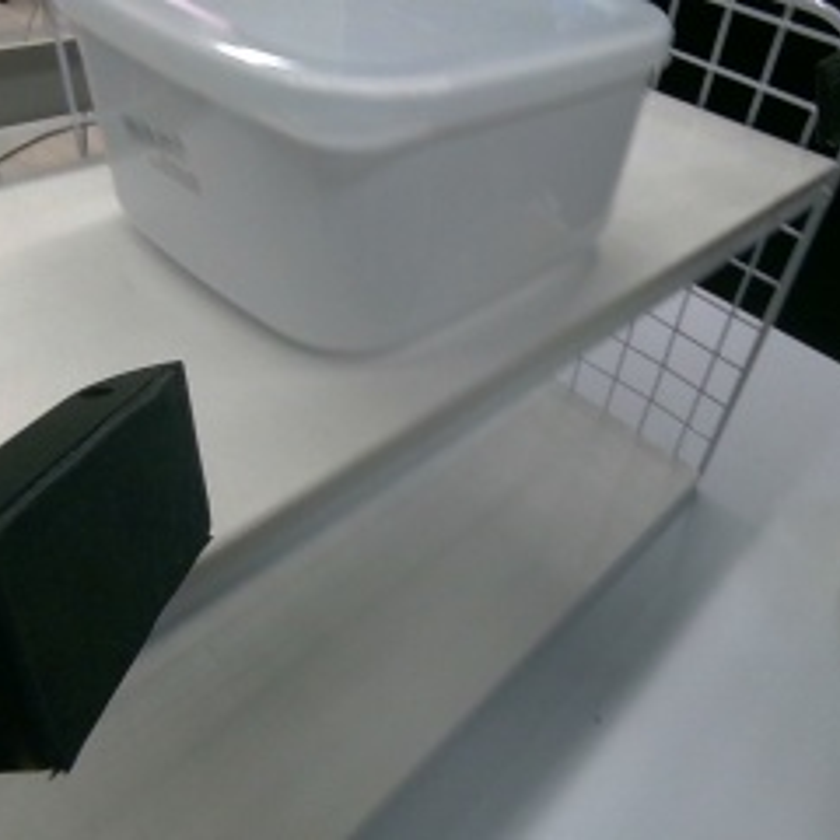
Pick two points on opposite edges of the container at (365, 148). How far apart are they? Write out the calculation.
Physical span ≈ 13.2 cm
Edges: (113, 175), (617, 175)
Span in pixels = 617 - 113 = 504 px
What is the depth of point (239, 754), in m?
0.289
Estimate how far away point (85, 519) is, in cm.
7.0
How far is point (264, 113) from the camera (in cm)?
13.7
